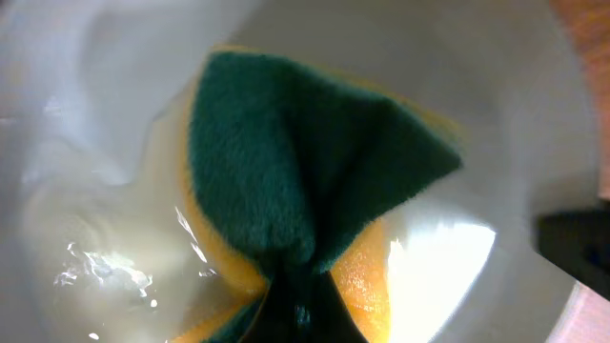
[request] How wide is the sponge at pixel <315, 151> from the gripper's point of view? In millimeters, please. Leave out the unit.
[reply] 72
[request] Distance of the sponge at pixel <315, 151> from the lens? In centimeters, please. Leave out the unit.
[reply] 10.6
